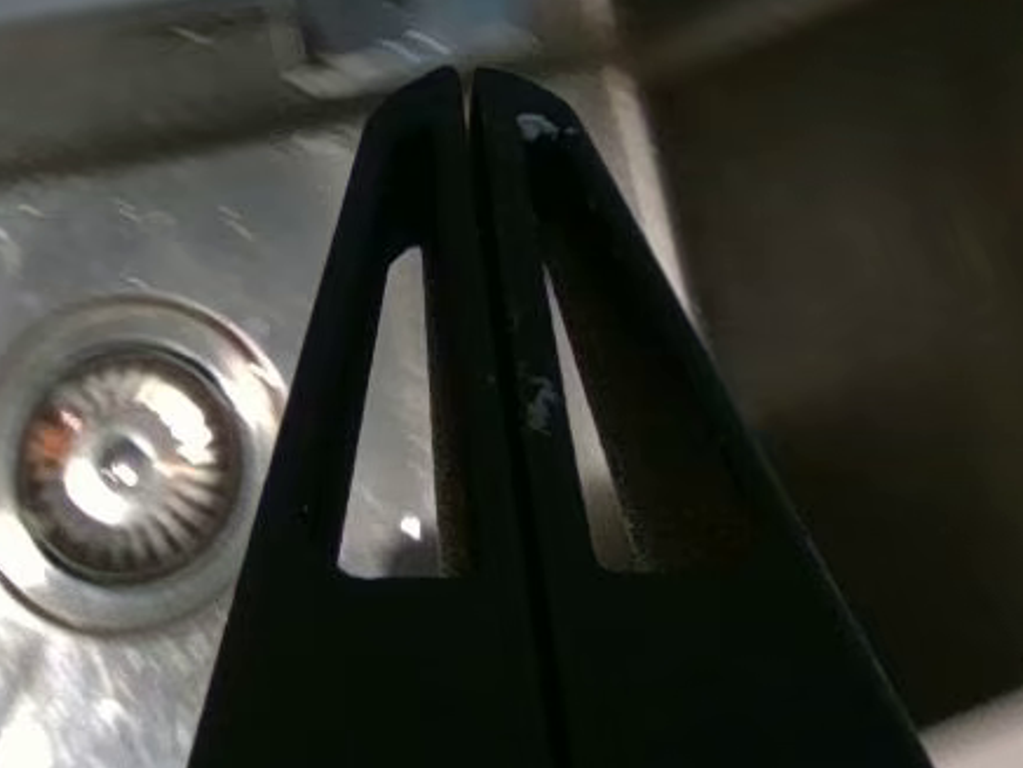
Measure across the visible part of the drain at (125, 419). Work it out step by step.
True size ≈ 11.3 cm
Edges: (72, 623), (156, 302)
Size in the image = √((156 - 72)² + (623 - 302)²) = 332 px
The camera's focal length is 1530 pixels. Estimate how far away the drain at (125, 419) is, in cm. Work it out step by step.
Depth = focal length × true size / size in the image = 1530 × 11.3 / 332 = 52.1 cm
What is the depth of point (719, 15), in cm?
53.9
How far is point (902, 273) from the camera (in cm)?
50.3
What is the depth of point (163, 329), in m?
0.54
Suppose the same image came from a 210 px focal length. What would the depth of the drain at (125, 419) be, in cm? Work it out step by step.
Depth = focal length × true size / size in the image = 210 × 11.3 / 332 = 7.1 cm
